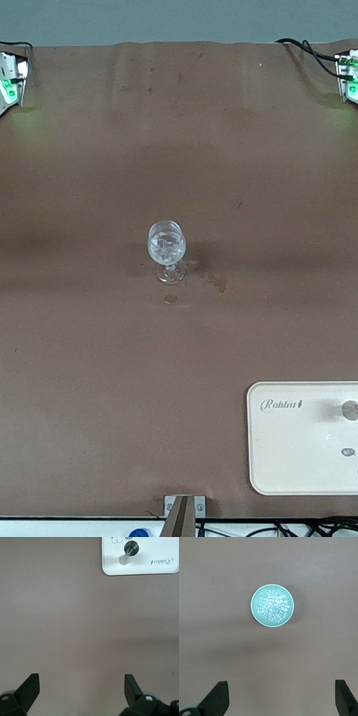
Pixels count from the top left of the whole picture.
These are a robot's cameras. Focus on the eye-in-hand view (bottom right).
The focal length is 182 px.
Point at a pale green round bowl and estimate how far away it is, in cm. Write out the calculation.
Position in the image: (256, 612)
Opposite edges: (251, 611), (293, 600)
Size in the image = sqrt((293 - 251)**2 + (611 - 600)**2) = 43 px
Real size ~ 13.6 cm
Depth = focal length * real size / size in the image = 182 * 13.6 / 43 = 57.6 cm
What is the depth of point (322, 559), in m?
0.598
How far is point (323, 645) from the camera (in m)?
0.646
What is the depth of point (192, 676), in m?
0.653
